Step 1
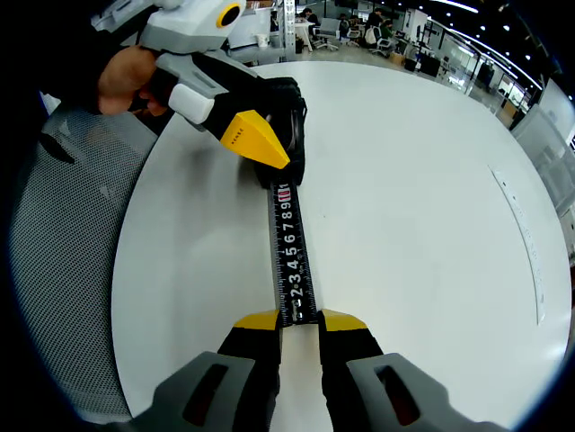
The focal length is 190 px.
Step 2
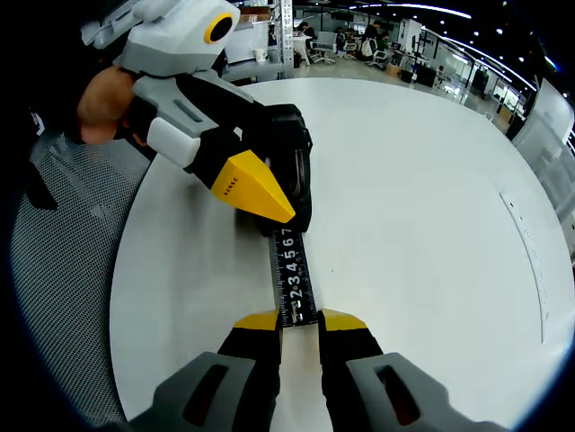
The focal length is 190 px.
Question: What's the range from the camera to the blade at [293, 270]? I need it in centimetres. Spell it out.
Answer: thirteen centimetres

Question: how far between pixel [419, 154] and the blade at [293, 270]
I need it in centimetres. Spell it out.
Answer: twenty-four centimetres

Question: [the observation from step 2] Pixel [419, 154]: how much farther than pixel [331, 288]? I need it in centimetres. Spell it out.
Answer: eight centimetres

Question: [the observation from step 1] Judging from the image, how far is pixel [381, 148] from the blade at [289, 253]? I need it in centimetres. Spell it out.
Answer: seventeen centimetres

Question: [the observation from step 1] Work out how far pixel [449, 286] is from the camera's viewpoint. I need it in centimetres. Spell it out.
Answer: twelve centimetres

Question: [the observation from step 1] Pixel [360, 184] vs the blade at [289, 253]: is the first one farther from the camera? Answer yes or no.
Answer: yes

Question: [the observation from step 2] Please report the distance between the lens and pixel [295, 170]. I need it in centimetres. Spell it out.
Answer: twelve centimetres

